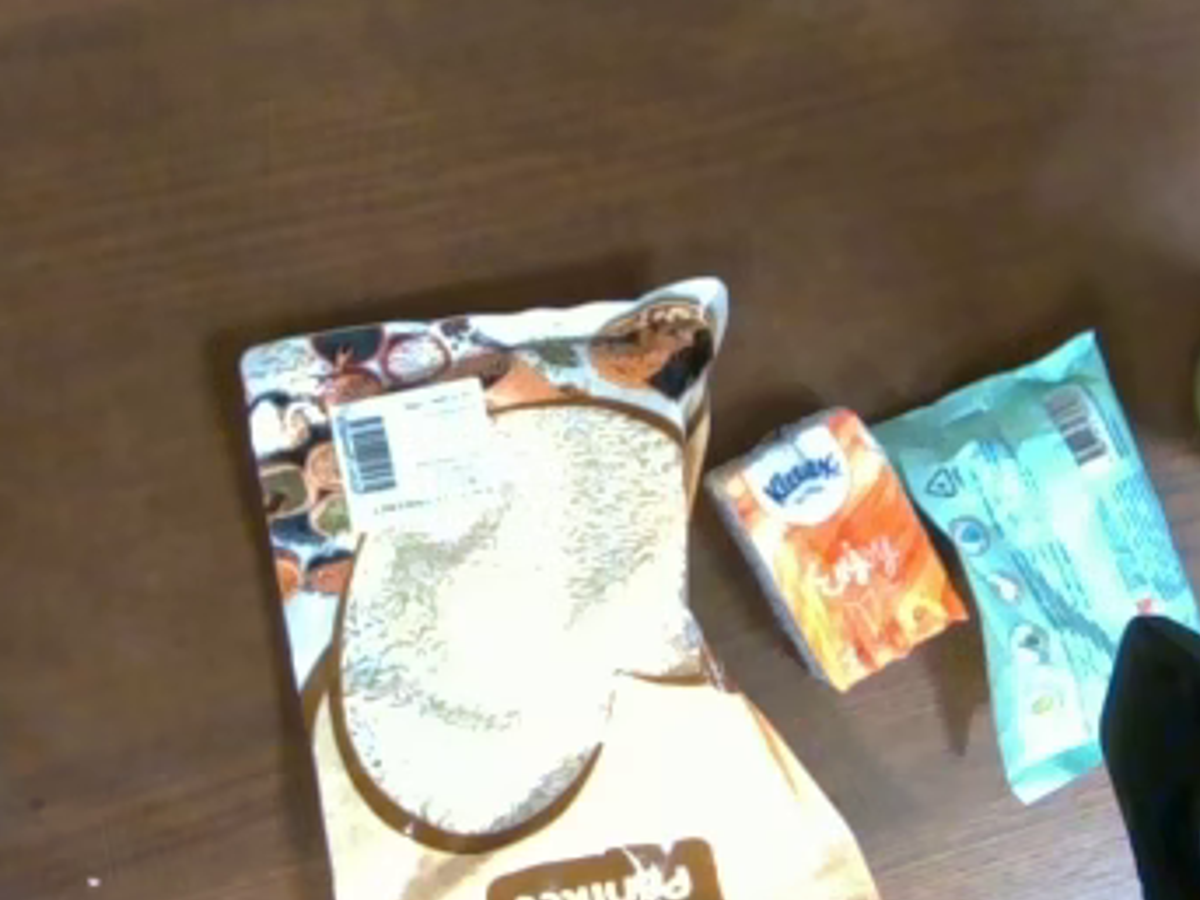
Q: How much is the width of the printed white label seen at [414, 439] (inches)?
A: 1.9in
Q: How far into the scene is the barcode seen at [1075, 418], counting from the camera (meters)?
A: 0.359m
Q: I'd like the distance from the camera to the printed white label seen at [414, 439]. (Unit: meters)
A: 0.357m
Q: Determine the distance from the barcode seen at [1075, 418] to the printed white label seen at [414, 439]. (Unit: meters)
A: 0.209m
